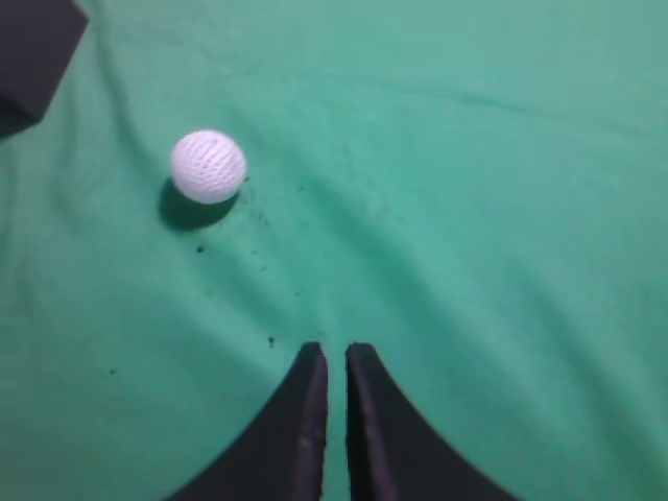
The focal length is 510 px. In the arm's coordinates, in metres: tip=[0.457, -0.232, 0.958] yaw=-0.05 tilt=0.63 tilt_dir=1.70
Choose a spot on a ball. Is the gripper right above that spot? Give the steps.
Ball: at (207, 161)
Where the gripper would land: (362, 333)
Offset right in the picture ≈ -0.079 m
Offset up in the picture ≈ 0.089 m
Picture right, in the arm's axes = (cos(yaw), sin(yaw)) = (cos(-0.05), sin(-0.05)) = (0.999, -0.050)
Picture up, in the arm's axes = (-sin(yaw), cos(yaw)) = (0.050, 0.999)
Move = offset right × picture right + offset up × picture up = -0.079 × (0.999, -0.050) + 0.089 × (0.050, 0.999) = (-0.074, 0.093) m
Target = tip + move = (0.457, -0.232) + (-0.074, 0.093) = (0.383, -0.139) m
Length of the move = √((-0.074)² + 0.093²) = 0.119 m
Lined up (within 0.02 m)? 0.119 ≥ 0.02, so no
